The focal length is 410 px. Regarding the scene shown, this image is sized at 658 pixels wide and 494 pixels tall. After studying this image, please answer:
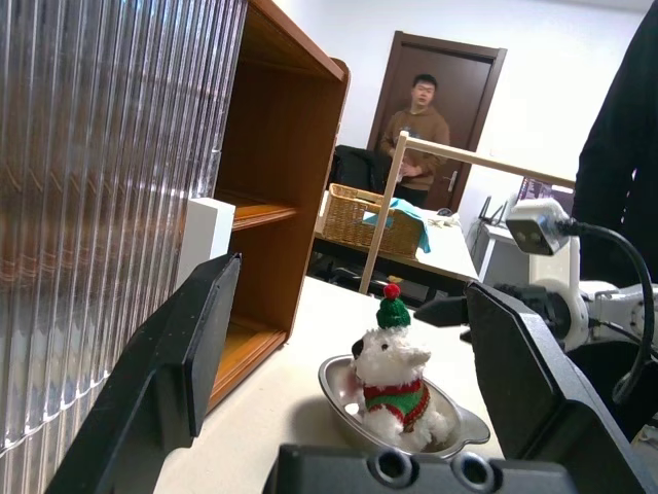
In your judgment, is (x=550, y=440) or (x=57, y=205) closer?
(x=550, y=440)

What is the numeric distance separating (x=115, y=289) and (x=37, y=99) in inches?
3.89

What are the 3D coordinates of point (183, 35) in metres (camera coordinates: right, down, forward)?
(-0.072, -0.105, 0.198)

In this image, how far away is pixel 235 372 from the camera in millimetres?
399

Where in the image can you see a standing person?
(416, 130)

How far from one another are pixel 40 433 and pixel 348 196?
1.123m

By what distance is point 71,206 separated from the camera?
16.8 centimetres

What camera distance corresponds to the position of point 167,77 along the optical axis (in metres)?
0.196

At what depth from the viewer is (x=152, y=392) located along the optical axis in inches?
2.65

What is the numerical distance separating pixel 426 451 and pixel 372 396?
69 mm

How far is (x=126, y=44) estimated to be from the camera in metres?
0.169

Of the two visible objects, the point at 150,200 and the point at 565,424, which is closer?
the point at 565,424

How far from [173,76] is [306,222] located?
271 mm

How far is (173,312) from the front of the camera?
0.078m

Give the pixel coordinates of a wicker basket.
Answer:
(376, 218)

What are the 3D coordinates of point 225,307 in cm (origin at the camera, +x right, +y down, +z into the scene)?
(-2.5, 1.4, 9.6)

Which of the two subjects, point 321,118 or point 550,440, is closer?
point 550,440

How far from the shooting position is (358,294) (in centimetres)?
74.4

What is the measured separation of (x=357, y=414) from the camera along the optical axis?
38.8 cm
